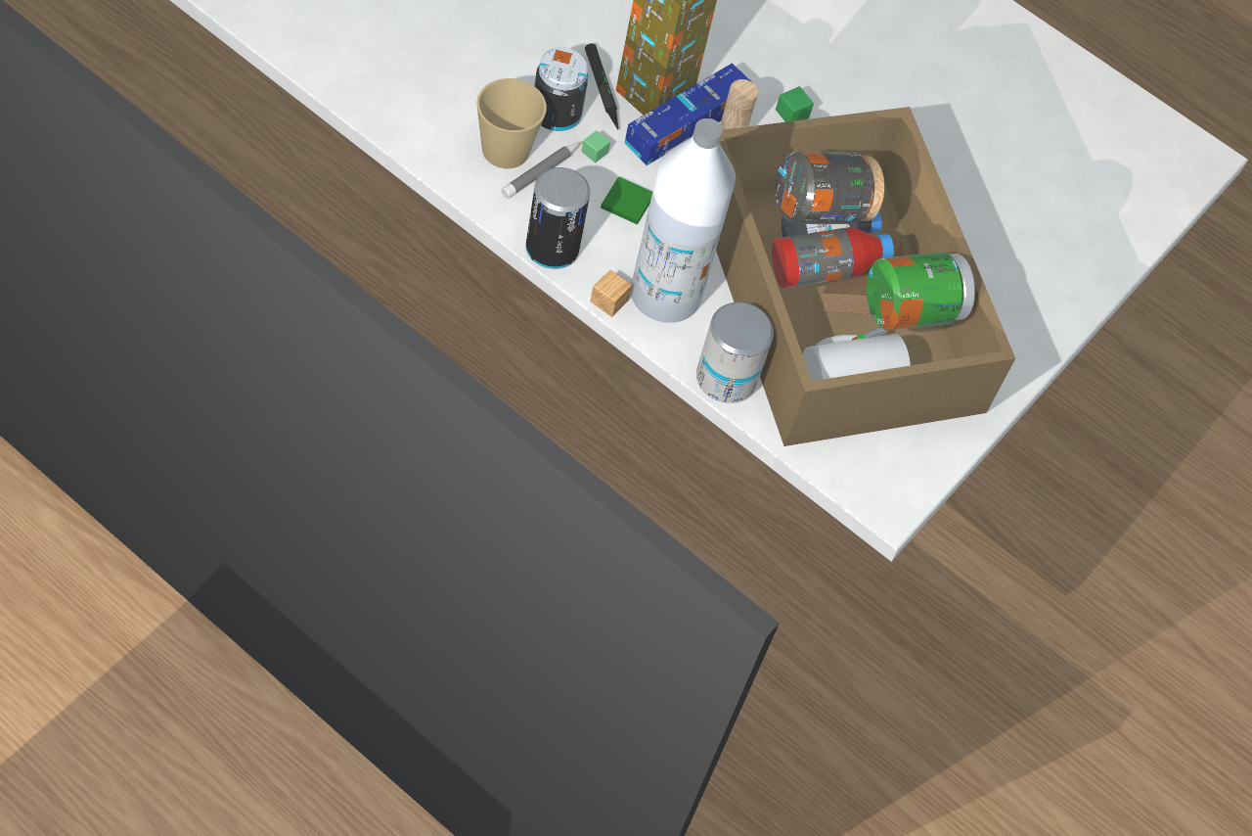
Measured from the camera, the jar @ [562, 87] is 2.5 m away.
The cube @ [610, 293] appears at a camera distance of 2.4 m.
Weighing the cup @ [509, 120] against the surface at [408, 189] for camera distance, the nearer is the cup @ [509, 120].
In camera coordinates, the surface at [1017, 672] has a depth of 3.1 m.
The surface at [244, 760] has a depth from the camera of 2.9 m.
